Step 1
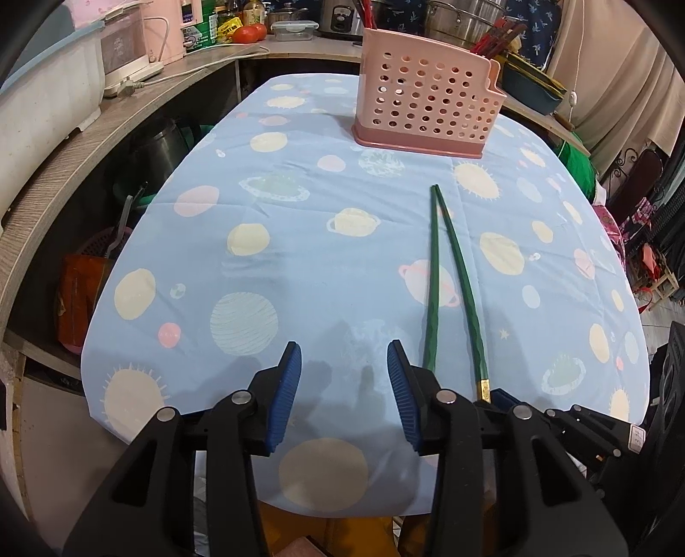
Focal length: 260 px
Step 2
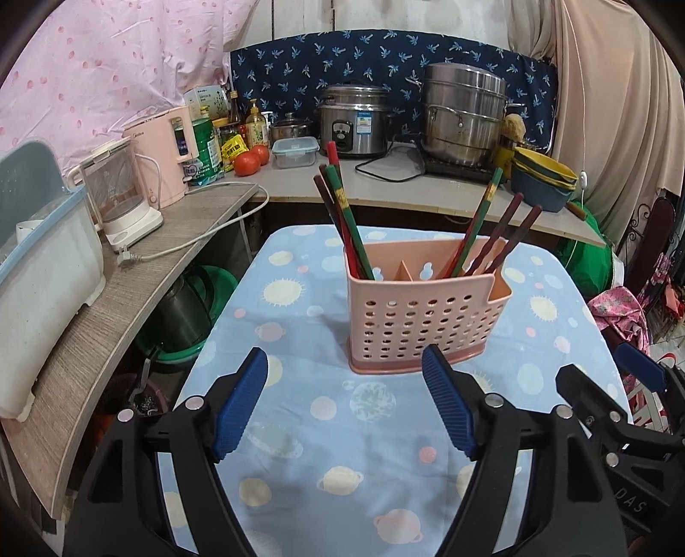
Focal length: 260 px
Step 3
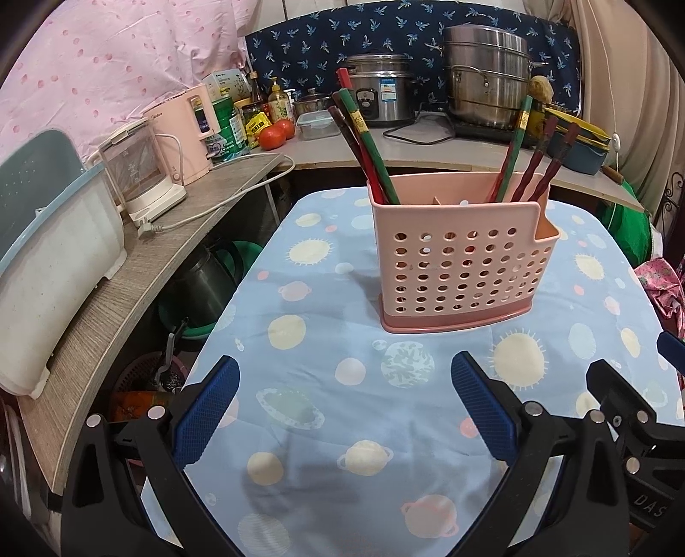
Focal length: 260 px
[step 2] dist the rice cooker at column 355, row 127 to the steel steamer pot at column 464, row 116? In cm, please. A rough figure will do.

34 centimetres

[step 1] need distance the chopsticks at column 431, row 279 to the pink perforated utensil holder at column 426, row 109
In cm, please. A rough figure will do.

21 centimetres

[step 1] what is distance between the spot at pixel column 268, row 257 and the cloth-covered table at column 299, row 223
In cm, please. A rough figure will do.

4 centimetres

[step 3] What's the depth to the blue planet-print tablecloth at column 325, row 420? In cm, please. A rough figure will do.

21 centimetres

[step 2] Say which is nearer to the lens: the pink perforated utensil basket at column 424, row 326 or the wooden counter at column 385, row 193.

the pink perforated utensil basket

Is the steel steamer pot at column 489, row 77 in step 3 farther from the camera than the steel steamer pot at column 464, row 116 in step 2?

nope

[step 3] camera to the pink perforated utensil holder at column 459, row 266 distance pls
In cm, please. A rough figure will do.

21 centimetres

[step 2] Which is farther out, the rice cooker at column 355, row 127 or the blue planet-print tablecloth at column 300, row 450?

the rice cooker

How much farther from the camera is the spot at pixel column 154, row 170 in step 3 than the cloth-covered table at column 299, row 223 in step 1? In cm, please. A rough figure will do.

22 centimetres

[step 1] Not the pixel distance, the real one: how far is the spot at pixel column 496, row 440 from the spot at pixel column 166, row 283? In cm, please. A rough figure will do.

22 centimetres

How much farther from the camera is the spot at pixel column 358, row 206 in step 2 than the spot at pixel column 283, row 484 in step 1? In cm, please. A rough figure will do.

50 centimetres

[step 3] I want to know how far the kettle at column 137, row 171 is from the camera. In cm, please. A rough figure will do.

40 centimetres

